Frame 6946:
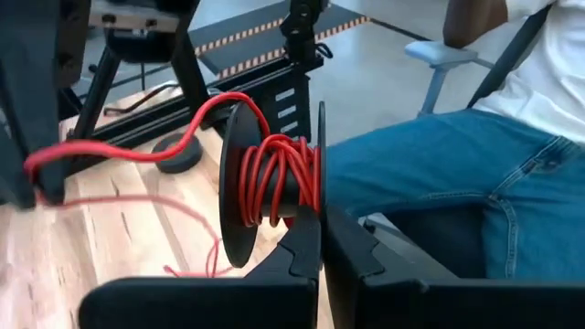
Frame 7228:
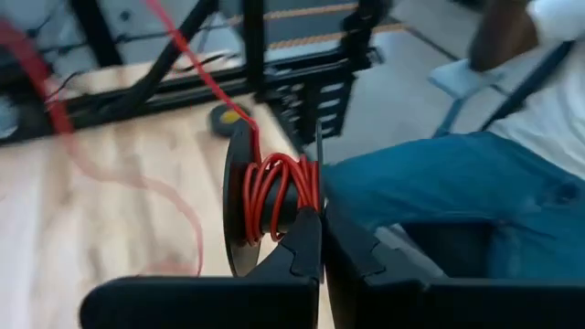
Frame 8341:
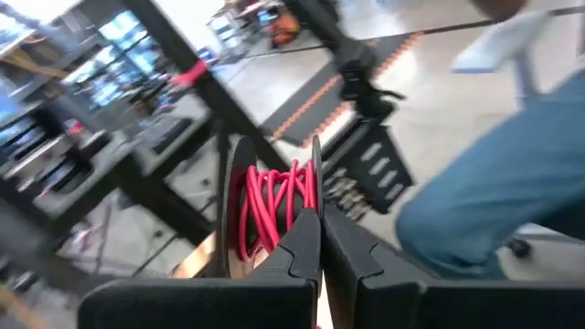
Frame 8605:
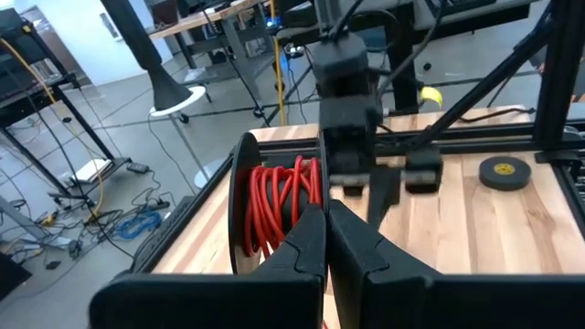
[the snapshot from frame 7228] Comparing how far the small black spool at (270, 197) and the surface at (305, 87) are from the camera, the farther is the surface at (305, 87).
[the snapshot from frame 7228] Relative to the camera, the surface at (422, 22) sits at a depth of 268.7 cm.
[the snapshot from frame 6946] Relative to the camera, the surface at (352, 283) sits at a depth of 6.7 cm.
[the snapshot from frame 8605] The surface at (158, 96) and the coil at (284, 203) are 202.7 cm apart.
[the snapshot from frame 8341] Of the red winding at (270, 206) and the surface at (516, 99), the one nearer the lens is the red winding at (270, 206).
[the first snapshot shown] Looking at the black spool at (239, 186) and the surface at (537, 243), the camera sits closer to the black spool at (239, 186).
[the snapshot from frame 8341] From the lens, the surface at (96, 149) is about 108.3 cm away.
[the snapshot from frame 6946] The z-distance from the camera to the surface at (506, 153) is 57.6 cm.
